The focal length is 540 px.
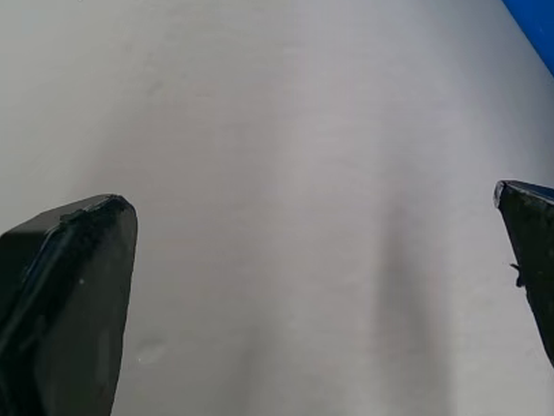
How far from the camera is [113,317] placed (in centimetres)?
8.5

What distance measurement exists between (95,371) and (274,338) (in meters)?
0.072

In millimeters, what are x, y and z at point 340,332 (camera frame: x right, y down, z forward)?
(17, 32, 143)

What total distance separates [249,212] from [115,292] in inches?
2.90

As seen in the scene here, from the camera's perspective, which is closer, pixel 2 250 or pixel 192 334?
pixel 2 250

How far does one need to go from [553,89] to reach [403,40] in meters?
0.050

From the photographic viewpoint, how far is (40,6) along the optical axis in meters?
0.184

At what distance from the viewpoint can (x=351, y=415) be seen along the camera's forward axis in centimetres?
13.6

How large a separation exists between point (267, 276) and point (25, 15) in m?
0.127

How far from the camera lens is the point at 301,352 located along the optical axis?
142 mm

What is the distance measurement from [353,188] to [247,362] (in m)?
0.057

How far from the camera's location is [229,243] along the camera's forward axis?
0.153 metres

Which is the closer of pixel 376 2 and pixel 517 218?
pixel 517 218

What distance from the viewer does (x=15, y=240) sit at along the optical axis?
0.071 m

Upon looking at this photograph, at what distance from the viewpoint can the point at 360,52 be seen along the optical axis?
0.571ft

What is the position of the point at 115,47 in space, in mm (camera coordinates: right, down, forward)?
(-55, -55, 178)

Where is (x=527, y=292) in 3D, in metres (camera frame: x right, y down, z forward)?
(0.043, 0.014, 0.091)

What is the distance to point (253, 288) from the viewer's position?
0.148m

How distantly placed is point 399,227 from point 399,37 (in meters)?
0.067

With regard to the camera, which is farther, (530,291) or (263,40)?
(263,40)

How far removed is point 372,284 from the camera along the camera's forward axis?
148 millimetres
